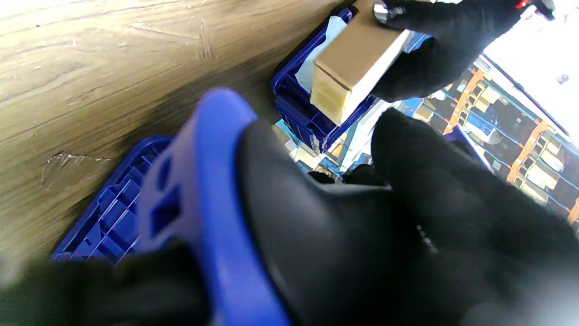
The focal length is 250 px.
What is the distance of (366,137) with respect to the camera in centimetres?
77.0

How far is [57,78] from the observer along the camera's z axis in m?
0.178

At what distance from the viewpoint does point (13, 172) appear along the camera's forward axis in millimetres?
205

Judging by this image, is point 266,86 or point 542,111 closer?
point 266,86

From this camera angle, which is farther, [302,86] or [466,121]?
[466,121]

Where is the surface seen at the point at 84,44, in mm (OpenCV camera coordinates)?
(-150, -83, 175)

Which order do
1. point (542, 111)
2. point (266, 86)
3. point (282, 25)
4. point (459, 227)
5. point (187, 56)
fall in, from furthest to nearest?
point (542, 111)
point (266, 86)
point (282, 25)
point (187, 56)
point (459, 227)

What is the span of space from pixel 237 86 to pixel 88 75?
8.15 inches

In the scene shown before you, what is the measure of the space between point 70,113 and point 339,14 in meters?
0.398

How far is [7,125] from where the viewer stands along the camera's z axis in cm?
17.5

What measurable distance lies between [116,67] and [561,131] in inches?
59.83

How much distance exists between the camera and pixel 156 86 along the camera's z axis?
0.841ft

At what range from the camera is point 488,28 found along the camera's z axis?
0.734 ft

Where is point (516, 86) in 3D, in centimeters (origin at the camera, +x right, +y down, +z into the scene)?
(103.9, -34.4, 113.5)

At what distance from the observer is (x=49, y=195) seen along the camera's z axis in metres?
0.256

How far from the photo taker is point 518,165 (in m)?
0.852

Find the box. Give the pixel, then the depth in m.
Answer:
(357, 64), 0.223 m

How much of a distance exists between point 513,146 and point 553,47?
60.6 cm
